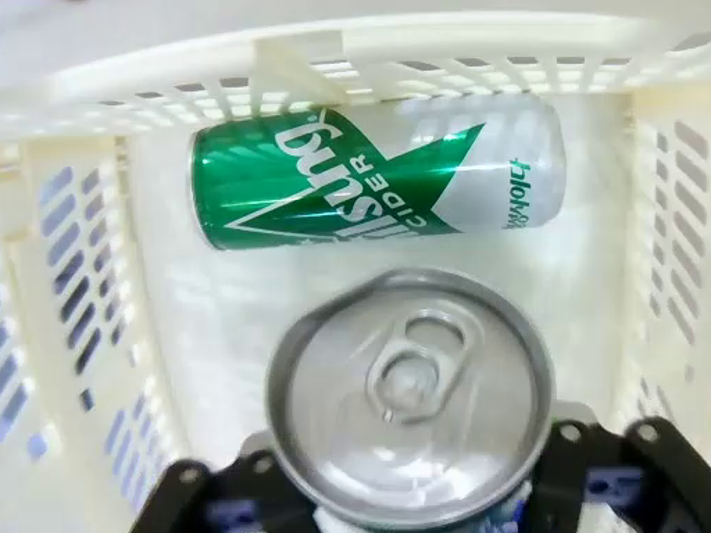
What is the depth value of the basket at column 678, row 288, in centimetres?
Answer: Approximately 17.0 centimetres.
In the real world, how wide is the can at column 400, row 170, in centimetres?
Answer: Just about 4.8 centimetres.
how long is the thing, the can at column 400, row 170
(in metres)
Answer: 0.135 metres or so.
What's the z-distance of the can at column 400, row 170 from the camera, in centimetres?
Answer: The depth is 16.7 centimetres.
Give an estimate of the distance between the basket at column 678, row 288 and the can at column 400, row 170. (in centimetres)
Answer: Close to 11.4 centimetres.
